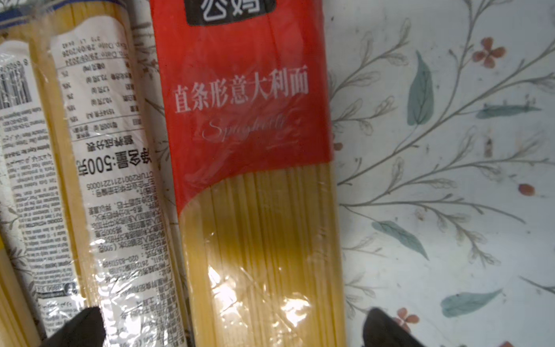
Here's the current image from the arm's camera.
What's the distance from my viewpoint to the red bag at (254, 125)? Approximately 12.7 cm
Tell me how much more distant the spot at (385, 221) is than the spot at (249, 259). Approximately 2.8 cm
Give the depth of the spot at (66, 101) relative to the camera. Approximately 11.8 cm
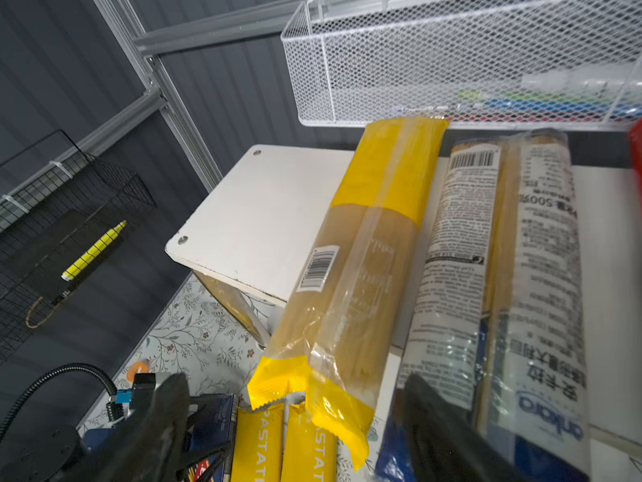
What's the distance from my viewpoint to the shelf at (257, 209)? Approximately 30.3 cm
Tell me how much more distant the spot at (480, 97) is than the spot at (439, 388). Approximately 17.8 cm
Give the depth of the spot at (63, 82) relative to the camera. Approximately 45.0 cm
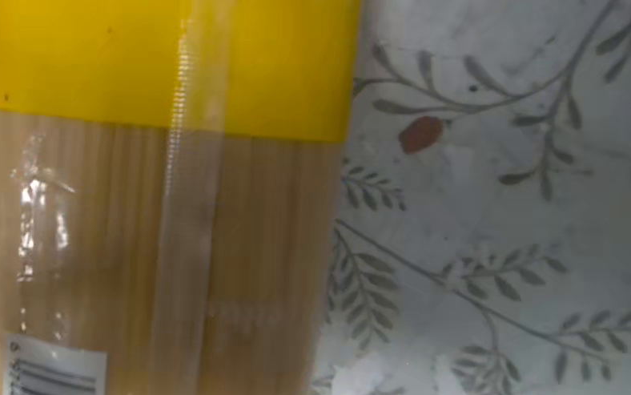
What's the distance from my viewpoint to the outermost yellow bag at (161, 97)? Approximately 10.4 cm
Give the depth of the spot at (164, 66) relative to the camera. Approximately 10.3 cm
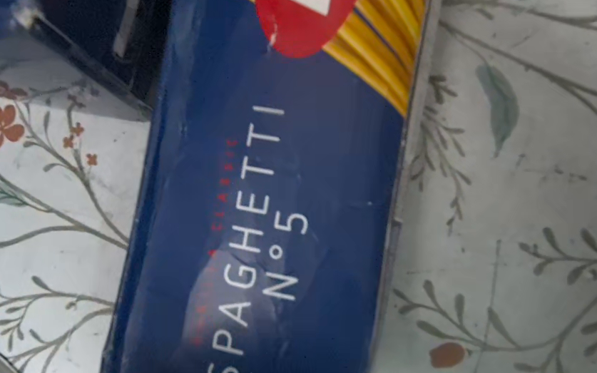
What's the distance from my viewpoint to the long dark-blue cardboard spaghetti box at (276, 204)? Approximately 12.1 cm
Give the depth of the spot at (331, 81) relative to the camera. Approximately 12.2 cm
